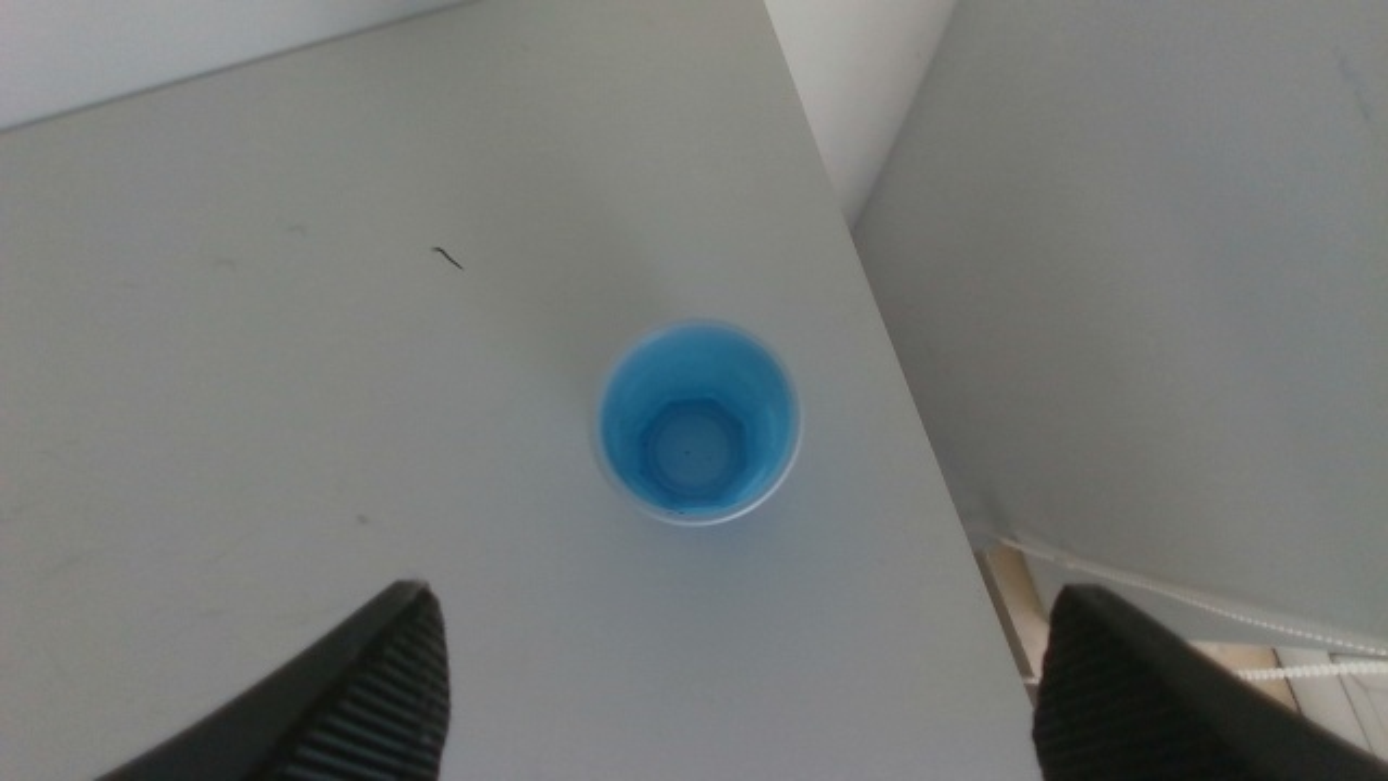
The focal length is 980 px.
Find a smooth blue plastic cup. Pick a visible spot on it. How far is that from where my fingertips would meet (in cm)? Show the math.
Where the fingertips would meet: pixel (748, 650), depth ≈ 11.9 cm
Smooth blue plastic cup: pixel (697, 411), depth ≈ 41.4 cm
Forward = object depth − fingertip depth = 41.4 − 11.9 = 29.5 cm
Right of the fingertips ≈ -0.5 cm
Down from the fingertips ≈ -2.2 cm
Total distance = √(forward² + right² + down²) = √(29.5² + (-0.5)² + (-2.2)²) = 29.6 cm
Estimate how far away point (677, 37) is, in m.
0.456
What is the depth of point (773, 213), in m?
0.436
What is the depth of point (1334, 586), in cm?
41.9
